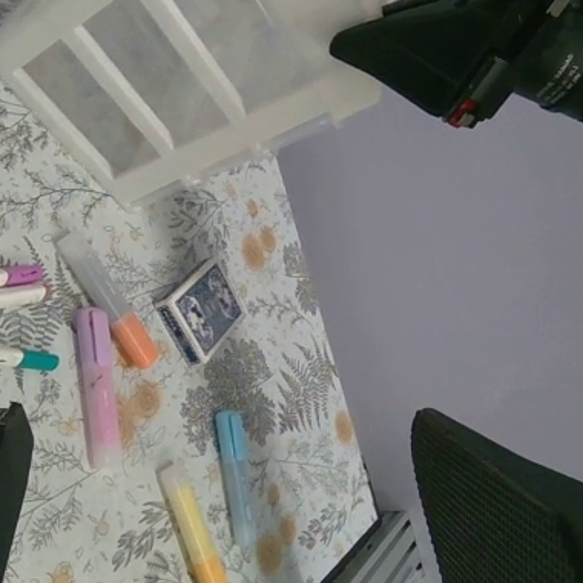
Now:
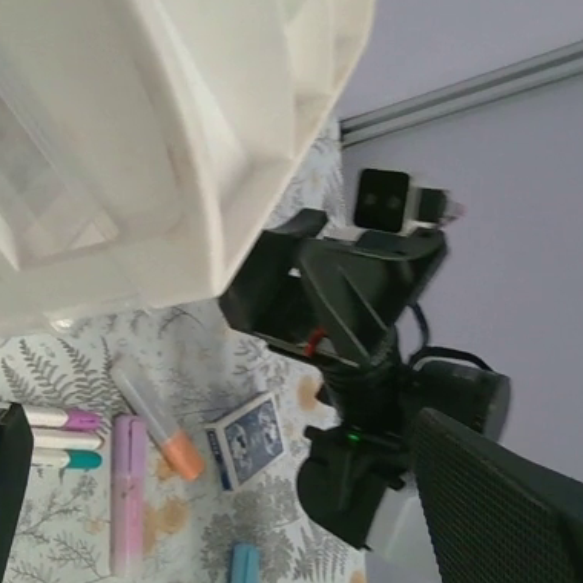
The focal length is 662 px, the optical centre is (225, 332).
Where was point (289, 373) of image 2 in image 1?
[229, 236]
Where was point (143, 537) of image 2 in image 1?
[121, 427]
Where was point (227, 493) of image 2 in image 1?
[196, 365]
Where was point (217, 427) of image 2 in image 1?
[168, 303]
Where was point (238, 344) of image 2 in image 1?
[170, 216]
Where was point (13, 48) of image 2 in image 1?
out of view
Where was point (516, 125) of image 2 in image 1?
out of view
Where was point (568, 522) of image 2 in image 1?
on the gripper
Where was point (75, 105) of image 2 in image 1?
out of view
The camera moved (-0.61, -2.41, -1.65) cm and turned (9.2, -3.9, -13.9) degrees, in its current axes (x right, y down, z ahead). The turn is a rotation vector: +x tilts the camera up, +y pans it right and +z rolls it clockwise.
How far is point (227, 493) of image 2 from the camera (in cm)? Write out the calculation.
Same point in image 1: (196, 365)
Lens distortion: small
With the camera's turn undone = (196, 365) rotated by (-9.2, 3.9, 13.9) degrees = (220, 470)
Shift in y = 470 − 493 = -23 px
Pixels from centre = 470 − 332 = 138 px
Depth = (focal length × move down − pixels from centre × move ahead) / shift = (662 × (-2.41) − 138 × (-1.65)) / (-23) = (-1595.42 − (-227.7)) / (-23) = -1367.72 / (-23) = 59.5 cm
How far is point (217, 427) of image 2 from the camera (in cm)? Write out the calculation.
Same point in image 1: (168, 303)
Lens distortion: small
With the camera's turn undone = (168, 303) rotated by (-9.2, 3.9, 13.9) degrees = (208, 401)
Shift in y = 401 − 427 = -26 px
Pixels from centre = 401 − 332 = 69 px
Depth = (focal length × move down − pixels from centre × move ahead) / shift = (662 × (-2.41) − 69 × (-1.65)) / (-26) = (-1595.42 − (-113.85)) / (-26) = -1481.57 / (-26) = 57.0 cm
